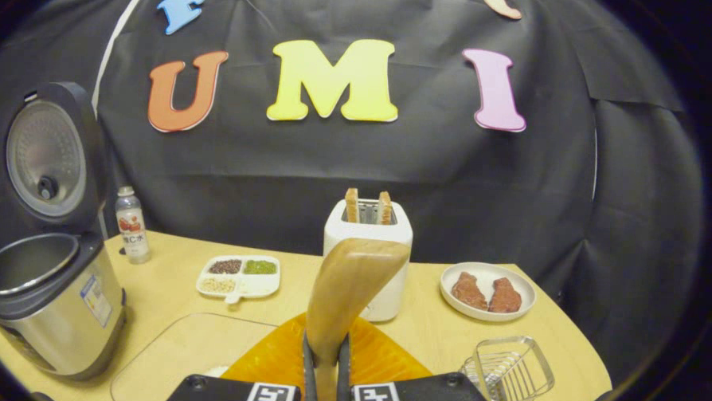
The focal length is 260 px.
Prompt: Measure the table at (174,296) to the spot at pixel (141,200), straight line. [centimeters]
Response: 43.2cm

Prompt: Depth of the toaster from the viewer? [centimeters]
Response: 35.2cm

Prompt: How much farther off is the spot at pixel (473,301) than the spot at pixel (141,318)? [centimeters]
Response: 14.0cm

